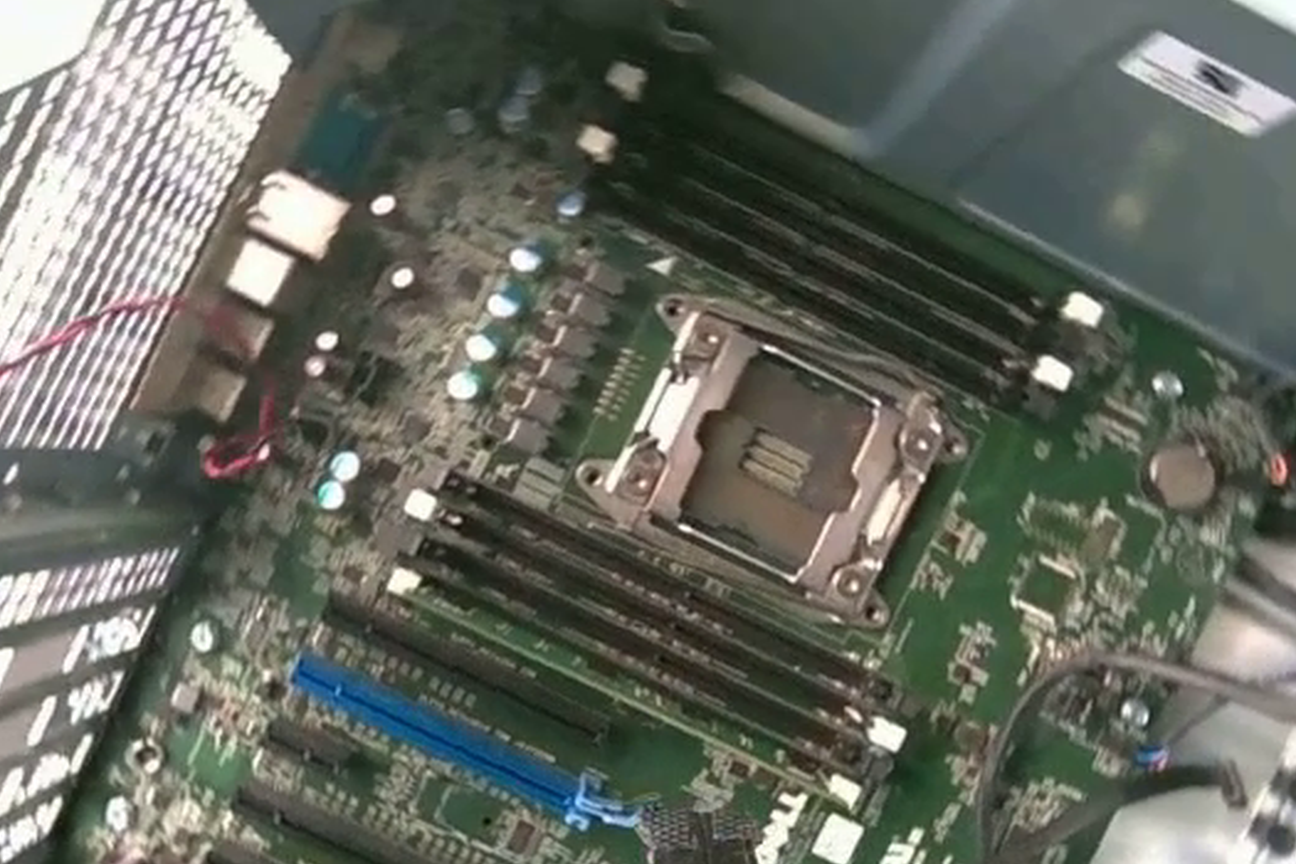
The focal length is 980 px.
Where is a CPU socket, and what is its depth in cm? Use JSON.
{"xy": [778, 457], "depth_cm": 29.4}
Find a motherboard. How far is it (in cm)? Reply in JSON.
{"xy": [699, 475], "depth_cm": 29.1}
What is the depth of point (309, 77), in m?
0.26
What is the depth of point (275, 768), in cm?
29.0
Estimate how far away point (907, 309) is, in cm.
29.2
